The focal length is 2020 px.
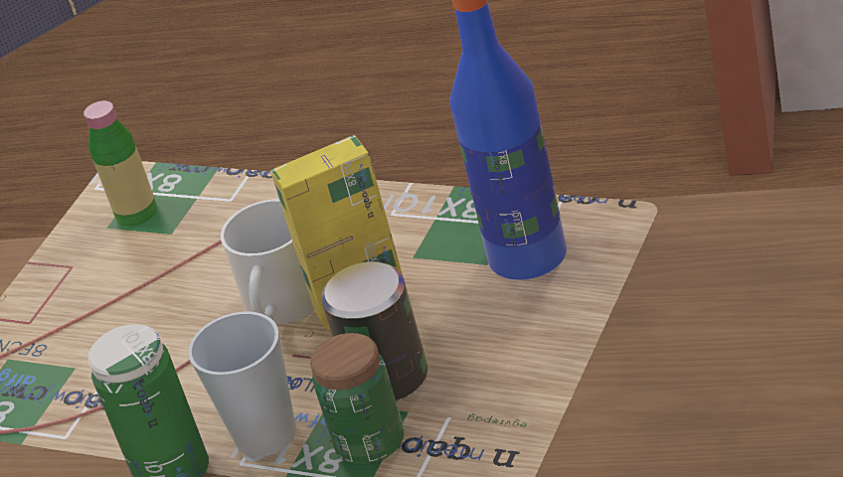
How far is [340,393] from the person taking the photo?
5.532 feet

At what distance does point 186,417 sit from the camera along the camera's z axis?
1729 millimetres

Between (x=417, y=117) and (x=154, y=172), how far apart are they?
66.16 inches

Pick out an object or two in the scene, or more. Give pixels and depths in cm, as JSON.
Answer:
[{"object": "jar", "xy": [146, 403], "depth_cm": 168.8}, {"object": "box", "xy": [334, 214], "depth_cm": 182.4}]

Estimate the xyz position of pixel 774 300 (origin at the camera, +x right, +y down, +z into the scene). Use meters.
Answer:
(0.314, 0.055, 1.797)

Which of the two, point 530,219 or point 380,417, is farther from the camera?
point 530,219

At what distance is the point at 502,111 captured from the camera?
5.828ft

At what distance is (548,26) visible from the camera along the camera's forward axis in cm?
396.1

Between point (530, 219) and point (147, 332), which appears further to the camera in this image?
point (530, 219)

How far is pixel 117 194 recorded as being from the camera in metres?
2.064

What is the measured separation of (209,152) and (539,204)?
2084mm

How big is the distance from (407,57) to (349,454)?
2.314m

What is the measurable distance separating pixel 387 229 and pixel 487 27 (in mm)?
222

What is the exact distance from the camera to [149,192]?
2.084 meters

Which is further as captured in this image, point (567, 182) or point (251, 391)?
point (567, 182)

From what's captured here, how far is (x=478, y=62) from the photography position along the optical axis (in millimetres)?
1765

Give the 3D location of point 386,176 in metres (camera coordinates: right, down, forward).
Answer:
(-0.064, -0.113, 3.681)

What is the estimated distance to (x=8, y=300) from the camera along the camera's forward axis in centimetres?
203.3
